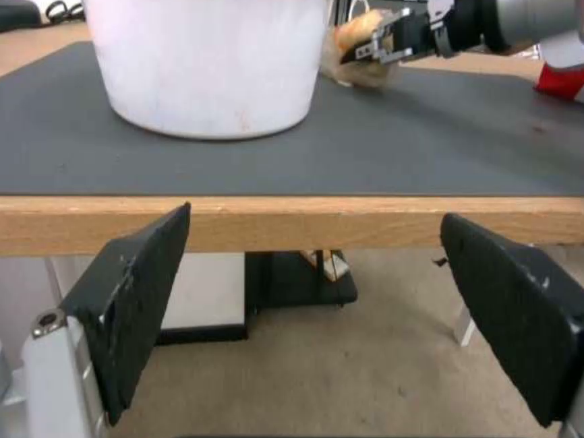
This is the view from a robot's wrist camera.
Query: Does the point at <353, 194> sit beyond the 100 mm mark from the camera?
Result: Yep
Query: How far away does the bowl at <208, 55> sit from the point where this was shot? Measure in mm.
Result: 239 mm
